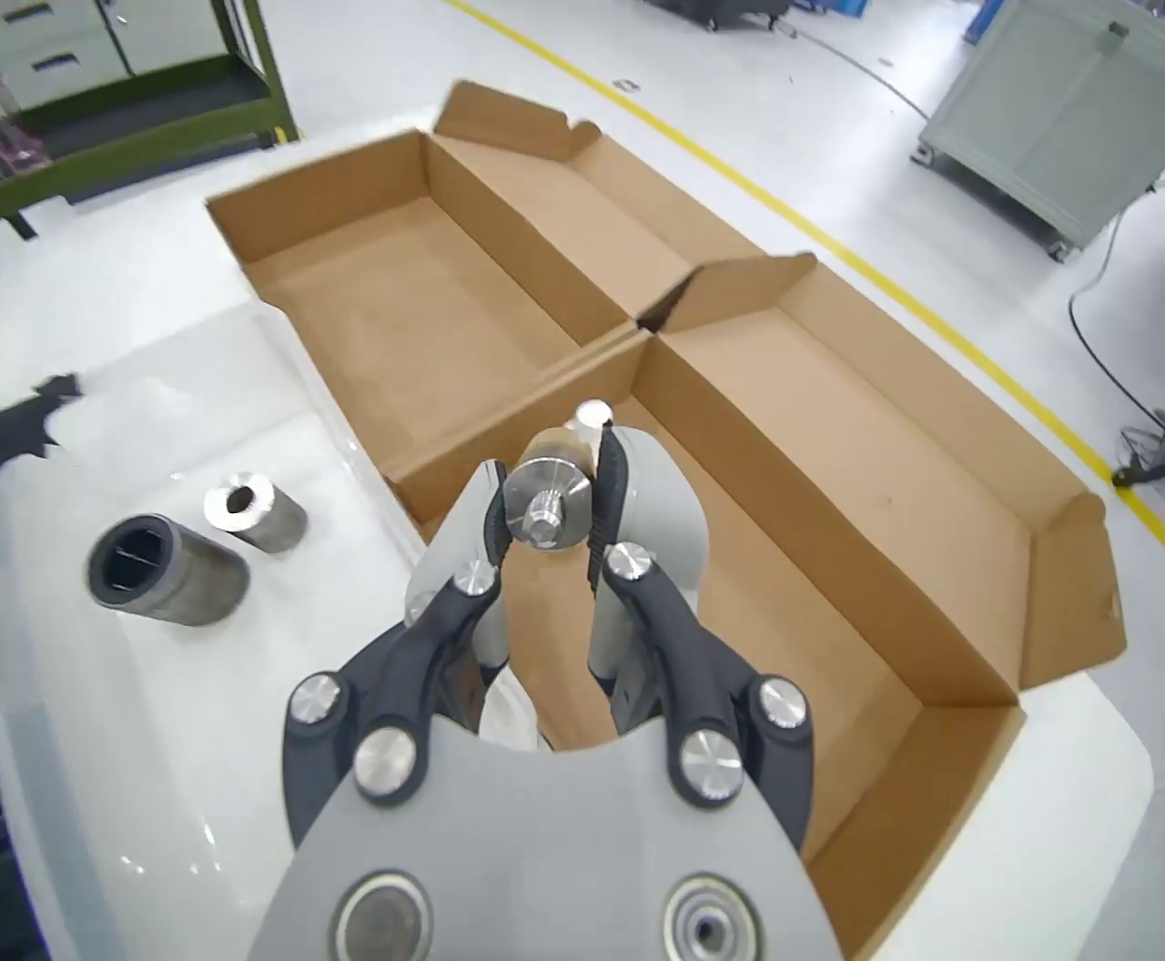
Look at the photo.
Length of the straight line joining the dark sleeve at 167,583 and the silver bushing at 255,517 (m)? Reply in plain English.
roughly 0.052m
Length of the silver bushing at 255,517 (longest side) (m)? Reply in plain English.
I'd put the silver bushing at 255,517 at 0.059m.
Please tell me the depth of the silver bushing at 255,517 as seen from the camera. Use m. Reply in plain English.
0.251m from the camera.
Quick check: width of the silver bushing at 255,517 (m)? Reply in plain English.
Maybe 0.036m.
